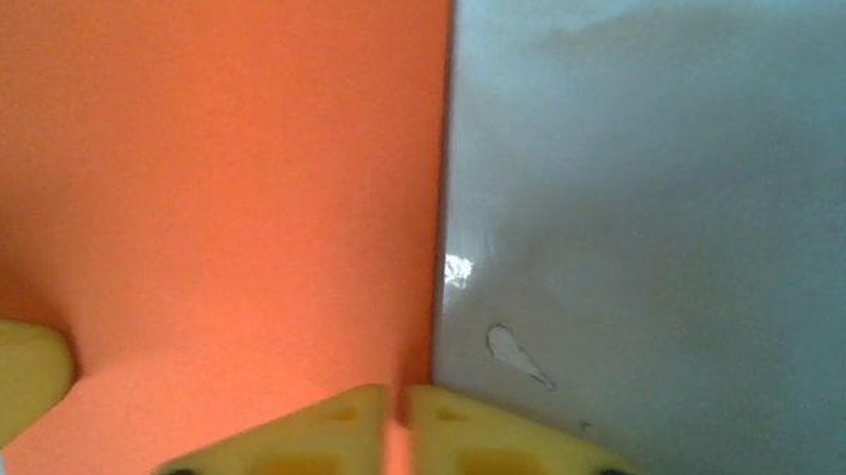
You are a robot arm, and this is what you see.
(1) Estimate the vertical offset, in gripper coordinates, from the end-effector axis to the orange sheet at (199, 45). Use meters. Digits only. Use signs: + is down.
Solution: -0.06
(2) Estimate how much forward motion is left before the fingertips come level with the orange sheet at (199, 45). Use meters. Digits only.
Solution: 0.03
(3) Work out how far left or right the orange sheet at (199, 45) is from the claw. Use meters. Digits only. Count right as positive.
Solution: -0.03
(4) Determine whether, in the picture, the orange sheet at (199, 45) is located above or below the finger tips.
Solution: above
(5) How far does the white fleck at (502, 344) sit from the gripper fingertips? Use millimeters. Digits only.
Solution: 23
